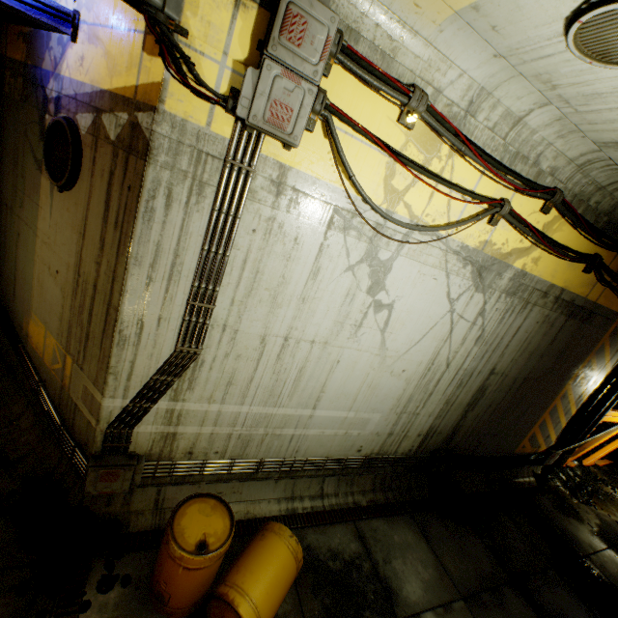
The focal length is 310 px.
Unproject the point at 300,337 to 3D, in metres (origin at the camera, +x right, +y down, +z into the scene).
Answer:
(-0.12, 0.41, 4.43)

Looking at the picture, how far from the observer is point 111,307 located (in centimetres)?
354

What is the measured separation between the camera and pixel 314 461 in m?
5.76

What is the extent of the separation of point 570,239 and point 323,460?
5.96m

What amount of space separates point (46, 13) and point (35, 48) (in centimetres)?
106

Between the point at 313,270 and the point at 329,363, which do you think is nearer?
the point at 313,270

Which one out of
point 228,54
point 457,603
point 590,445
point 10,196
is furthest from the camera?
point 590,445

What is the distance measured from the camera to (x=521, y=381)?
7.07m

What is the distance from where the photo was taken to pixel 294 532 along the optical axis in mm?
5316

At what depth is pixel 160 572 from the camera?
366 centimetres

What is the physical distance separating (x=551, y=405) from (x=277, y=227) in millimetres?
8813

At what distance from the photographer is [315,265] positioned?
4004mm

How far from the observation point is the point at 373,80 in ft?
10.5

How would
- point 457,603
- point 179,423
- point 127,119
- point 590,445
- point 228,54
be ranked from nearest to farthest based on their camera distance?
point 228,54 < point 127,119 < point 179,423 < point 457,603 < point 590,445

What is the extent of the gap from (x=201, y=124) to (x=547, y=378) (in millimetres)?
8777

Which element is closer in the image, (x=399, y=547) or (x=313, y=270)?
(x=313, y=270)

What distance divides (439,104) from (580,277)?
4.85 m

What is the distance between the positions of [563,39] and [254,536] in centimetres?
662

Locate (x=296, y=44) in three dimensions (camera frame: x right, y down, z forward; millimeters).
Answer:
(-108, -2362, 2764)

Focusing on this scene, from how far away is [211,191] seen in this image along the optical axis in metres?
3.23

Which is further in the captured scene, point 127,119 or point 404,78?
point 404,78

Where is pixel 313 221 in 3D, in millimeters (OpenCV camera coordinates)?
(53, -1058, 3740)

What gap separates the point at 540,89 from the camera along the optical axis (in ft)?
11.5
